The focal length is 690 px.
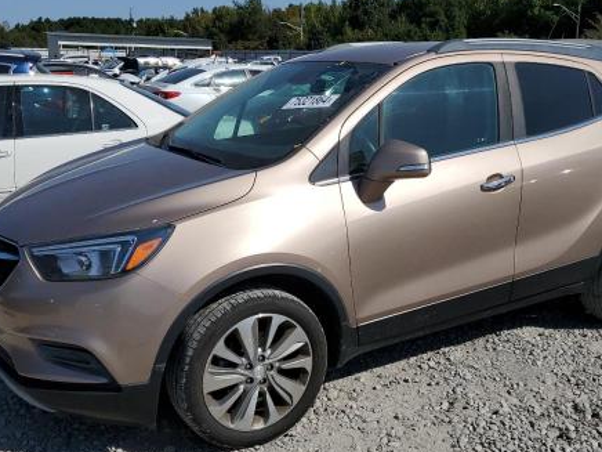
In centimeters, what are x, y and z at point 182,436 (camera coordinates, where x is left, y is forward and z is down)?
(56, 322, 99)

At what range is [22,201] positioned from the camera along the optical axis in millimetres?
3341

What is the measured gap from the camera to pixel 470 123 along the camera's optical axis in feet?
11.9

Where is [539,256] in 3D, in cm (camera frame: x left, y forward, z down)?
(-133, 380, 17)

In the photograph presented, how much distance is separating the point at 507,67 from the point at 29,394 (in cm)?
292

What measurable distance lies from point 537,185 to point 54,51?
218 feet

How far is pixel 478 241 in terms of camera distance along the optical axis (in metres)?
3.54

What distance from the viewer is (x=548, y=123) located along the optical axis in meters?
3.86

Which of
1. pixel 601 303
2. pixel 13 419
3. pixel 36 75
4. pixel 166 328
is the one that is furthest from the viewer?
pixel 36 75

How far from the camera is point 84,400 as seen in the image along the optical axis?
283cm

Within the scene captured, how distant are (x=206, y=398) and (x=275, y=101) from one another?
171 cm

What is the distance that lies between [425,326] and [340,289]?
0.63 metres

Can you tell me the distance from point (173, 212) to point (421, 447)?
5.03 ft

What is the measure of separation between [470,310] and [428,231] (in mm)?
590

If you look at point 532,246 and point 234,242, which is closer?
point 234,242

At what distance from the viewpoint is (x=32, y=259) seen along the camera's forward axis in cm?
289

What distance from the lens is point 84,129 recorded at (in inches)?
252

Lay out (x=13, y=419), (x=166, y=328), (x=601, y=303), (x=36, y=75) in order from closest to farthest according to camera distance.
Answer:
(x=166, y=328)
(x=13, y=419)
(x=601, y=303)
(x=36, y=75)

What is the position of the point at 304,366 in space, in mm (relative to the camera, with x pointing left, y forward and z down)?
(-16, 3102, 640)

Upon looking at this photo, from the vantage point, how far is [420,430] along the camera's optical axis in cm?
323

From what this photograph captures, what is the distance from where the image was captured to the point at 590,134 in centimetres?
396

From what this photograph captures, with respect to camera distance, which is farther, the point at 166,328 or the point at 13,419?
the point at 13,419
